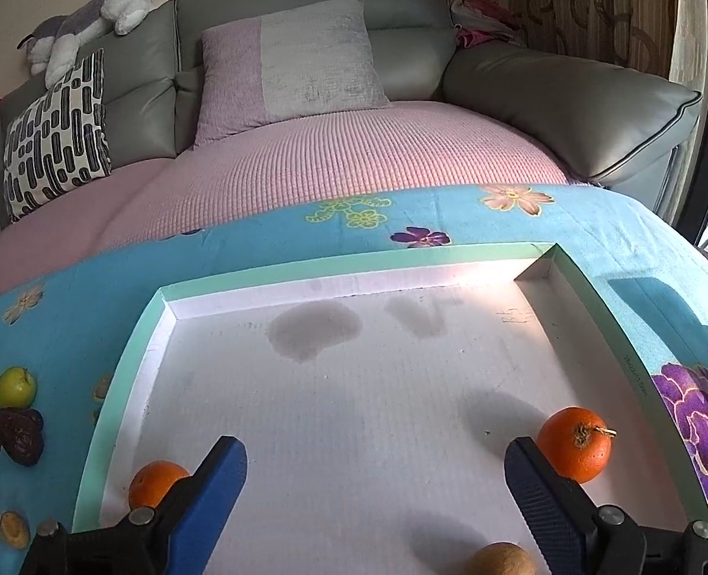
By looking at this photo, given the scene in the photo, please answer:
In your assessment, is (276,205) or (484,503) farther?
(276,205)

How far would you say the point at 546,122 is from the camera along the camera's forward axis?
48.6cm

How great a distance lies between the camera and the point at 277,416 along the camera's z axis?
180 mm

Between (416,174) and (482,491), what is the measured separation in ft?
1.229

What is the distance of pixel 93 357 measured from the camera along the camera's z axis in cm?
24.0

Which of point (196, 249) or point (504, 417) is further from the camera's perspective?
point (196, 249)

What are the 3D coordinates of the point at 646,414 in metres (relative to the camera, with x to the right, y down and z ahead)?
(0.152, 0.060, 0.134)

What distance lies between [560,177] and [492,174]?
113mm

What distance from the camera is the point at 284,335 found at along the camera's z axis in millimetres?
227

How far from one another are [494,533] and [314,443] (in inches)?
3.80

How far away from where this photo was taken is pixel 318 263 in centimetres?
23.8

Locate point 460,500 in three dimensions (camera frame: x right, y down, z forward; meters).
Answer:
(0.047, 0.092, 0.134)

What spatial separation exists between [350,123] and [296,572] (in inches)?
24.34

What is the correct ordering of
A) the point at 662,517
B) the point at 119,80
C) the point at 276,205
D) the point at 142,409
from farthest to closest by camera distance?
the point at 119,80 > the point at 276,205 > the point at 142,409 > the point at 662,517

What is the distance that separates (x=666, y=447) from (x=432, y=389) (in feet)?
0.434

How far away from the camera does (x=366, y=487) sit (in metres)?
0.145

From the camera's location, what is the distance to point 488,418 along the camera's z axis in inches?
6.48

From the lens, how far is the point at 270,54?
25.39 inches

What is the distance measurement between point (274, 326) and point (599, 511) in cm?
20.9

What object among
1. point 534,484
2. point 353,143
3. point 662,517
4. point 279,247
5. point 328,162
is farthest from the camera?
point 353,143

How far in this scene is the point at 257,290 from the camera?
0.799ft

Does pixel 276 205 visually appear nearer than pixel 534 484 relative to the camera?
No

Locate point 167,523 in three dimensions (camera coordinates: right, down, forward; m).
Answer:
(-0.044, 0.051, 0.062)
